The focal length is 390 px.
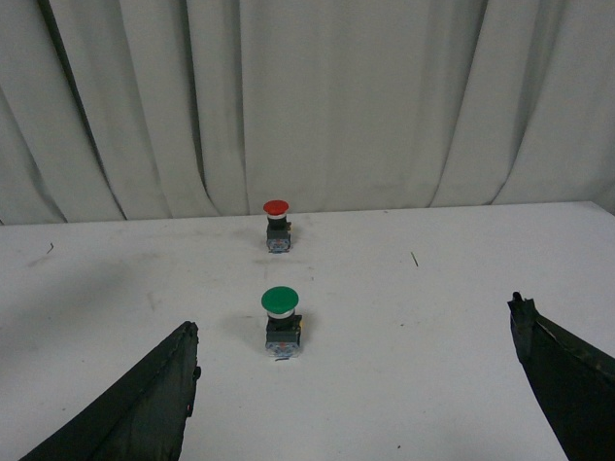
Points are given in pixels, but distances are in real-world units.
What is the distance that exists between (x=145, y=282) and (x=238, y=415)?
271mm

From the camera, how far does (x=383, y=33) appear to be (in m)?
0.535

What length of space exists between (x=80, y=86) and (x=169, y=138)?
138 mm

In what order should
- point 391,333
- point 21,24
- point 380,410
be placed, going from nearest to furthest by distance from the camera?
point 380,410 → point 391,333 → point 21,24

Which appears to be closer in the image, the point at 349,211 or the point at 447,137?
the point at 447,137

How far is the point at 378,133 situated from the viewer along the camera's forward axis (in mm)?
623

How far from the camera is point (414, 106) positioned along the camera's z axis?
1.948 ft

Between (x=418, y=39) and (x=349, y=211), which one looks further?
(x=349, y=211)

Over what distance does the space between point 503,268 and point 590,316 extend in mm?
120

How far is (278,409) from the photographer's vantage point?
368 millimetres

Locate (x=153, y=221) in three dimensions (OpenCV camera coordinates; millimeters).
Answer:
(-283, -17, 714)

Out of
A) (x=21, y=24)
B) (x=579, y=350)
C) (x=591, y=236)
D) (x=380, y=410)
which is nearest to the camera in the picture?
(x=579, y=350)

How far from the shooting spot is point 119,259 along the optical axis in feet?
1.992

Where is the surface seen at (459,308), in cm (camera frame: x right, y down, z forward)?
(19.2, 9.9, 48.6)

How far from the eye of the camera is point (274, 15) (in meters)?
0.518

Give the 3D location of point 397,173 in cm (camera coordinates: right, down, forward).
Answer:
(15.6, -9.8, 67.1)

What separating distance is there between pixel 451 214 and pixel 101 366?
592 millimetres

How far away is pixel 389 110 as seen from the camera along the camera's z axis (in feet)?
1.964

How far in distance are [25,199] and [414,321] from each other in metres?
0.684

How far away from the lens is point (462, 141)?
0.626 meters

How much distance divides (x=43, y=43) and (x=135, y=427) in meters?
0.644

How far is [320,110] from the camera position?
0.599 metres

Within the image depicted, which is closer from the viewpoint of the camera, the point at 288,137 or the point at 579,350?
the point at 579,350
